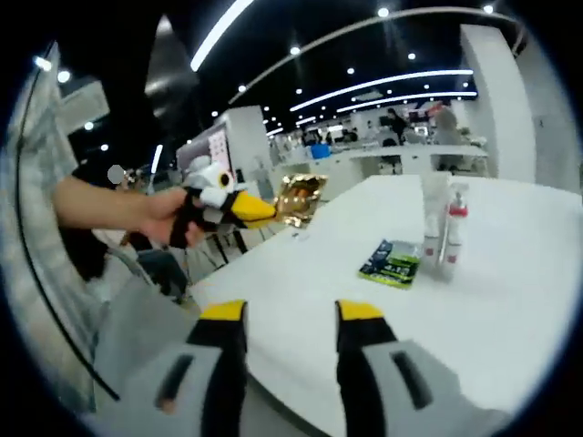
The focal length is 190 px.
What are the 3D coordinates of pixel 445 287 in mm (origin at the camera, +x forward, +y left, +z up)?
(234, -266, -121)

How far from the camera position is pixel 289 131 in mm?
5500

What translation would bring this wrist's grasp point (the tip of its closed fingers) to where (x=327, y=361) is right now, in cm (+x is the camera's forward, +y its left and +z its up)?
(7.1, -3.6, -13.9)

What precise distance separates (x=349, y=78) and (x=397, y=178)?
14.720 feet

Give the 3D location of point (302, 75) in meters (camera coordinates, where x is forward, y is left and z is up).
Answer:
(3.507, -0.242, 3.287)

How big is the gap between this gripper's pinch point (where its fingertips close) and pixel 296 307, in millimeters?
218

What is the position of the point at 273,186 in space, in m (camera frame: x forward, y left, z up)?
(4.073, 0.403, 0.674)

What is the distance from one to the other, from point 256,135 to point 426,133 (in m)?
4.437

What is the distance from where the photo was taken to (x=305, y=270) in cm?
41.9

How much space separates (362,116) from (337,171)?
329.4cm

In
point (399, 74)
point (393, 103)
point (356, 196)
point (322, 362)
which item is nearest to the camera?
point (322, 362)

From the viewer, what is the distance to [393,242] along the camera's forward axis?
41.3 centimetres

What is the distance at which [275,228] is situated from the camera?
268.9cm

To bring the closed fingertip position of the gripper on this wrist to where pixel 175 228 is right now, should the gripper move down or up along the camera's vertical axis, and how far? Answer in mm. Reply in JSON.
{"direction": "up", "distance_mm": 38}

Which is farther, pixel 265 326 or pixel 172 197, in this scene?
pixel 265 326

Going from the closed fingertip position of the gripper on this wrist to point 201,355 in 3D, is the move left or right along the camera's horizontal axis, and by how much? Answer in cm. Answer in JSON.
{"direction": "left", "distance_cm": 4.8}

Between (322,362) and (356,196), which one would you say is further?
(356,196)

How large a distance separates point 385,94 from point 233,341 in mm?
6554

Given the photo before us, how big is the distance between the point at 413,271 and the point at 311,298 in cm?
20.1

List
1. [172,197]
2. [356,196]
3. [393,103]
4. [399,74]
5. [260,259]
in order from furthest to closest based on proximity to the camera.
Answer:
[393,103]
[399,74]
[356,196]
[260,259]
[172,197]

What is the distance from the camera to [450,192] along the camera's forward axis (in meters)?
0.230

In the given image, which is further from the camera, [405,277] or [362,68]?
[362,68]

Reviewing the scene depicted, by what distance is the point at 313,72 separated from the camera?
342.4 centimetres

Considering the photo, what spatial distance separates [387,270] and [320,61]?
13.831 ft

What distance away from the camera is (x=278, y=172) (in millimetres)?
3888

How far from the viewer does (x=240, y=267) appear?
500 mm

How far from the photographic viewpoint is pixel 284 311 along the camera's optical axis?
1.029ft
